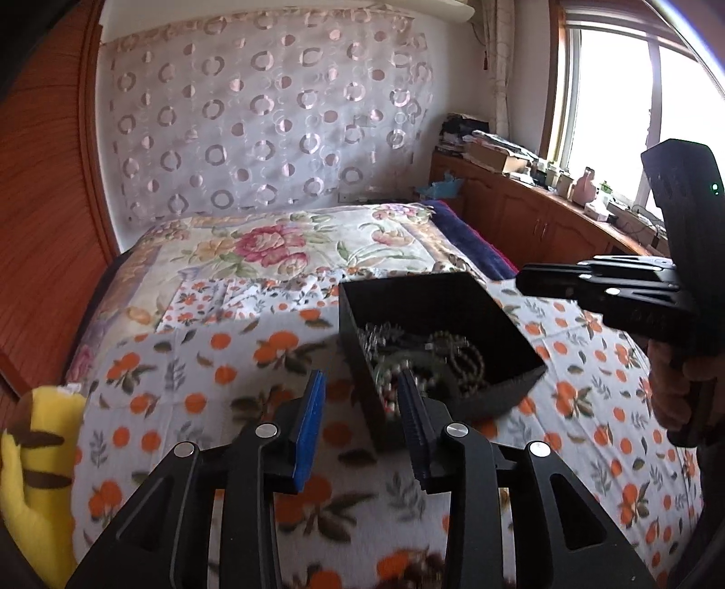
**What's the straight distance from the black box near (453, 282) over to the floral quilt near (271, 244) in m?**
0.837 meters.

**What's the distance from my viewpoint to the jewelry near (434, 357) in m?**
0.224 meters.

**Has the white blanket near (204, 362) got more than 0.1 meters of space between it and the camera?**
Yes.

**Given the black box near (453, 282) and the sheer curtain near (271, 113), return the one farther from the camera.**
The sheer curtain.

